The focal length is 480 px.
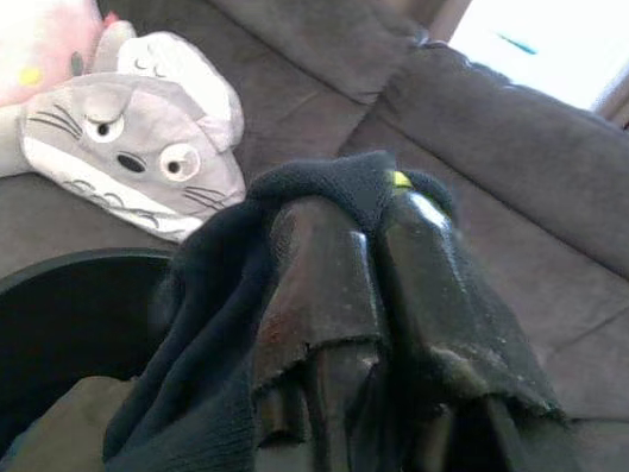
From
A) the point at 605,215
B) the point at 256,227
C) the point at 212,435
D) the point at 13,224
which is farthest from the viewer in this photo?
the point at 605,215

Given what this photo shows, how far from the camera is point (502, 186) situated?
0.928 m

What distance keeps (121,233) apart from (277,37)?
1.740 ft

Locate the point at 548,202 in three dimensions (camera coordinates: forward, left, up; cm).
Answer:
(91.0, -43.3, 6.2)

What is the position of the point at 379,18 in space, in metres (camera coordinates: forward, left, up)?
(1.024, -0.136, 0.457)

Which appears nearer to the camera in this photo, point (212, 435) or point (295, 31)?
point (212, 435)

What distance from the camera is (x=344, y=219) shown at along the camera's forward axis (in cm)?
7.9

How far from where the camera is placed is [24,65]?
0.773m

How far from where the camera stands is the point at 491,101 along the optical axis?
36.93 inches

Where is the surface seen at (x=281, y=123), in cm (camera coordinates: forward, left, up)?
(101.6, 7.1, 23.7)

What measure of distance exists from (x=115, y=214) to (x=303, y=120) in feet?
1.402

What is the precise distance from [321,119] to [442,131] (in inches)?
9.64

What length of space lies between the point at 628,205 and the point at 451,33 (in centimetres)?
58.6

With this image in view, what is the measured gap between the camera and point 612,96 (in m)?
1.060

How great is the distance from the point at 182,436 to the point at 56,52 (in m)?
0.916

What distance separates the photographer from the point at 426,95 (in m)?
0.970

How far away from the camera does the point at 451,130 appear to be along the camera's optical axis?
3.119ft

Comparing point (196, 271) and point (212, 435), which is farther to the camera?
point (196, 271)

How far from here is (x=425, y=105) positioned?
96.9 centimetres

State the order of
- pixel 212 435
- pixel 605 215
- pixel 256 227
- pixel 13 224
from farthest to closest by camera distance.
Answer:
pixel 605 215
pixel 13 224
pixel 256 227
pixel 212 435

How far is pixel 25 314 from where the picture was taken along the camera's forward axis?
1.029ft

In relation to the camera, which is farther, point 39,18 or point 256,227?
point 39,18

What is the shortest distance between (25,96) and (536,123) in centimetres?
90.0
